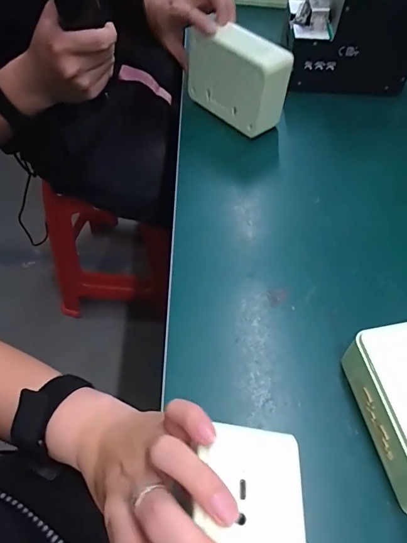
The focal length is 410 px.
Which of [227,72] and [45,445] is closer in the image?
[45,445]

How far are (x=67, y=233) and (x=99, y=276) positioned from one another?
0.708ft

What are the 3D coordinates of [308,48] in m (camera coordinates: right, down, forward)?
(0.156, -0.333, 0.609)

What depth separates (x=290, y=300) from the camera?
0.427 m

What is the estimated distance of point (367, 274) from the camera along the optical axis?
0.448m

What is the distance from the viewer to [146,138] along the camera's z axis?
756mm

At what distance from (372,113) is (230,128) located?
222mm

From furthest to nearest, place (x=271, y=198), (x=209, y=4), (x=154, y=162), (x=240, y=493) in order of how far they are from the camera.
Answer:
(x=154, y=162) → (x=209, y=4) → (x=271, y=198) → (x=240, y=493)

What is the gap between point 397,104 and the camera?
632mm

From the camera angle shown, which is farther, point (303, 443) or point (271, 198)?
point (271, 198)

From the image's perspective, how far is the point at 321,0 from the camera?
59.7cm

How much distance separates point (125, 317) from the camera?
1.257 meters

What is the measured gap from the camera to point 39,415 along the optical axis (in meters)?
0.283

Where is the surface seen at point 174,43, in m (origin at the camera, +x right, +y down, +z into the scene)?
(-0.044, -0.344, 0.614)

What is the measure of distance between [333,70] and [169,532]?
64.7cm

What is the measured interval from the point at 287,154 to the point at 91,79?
0.890 feet

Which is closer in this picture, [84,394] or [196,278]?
[84,394]

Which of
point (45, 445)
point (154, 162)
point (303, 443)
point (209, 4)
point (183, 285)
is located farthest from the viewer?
point (154, 162)

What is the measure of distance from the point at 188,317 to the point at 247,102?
0.307 meters

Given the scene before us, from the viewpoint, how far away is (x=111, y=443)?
25.8 cm

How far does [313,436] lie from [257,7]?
832mm

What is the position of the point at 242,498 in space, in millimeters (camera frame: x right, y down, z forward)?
(19, 110, 197)

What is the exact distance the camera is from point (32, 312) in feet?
4.111
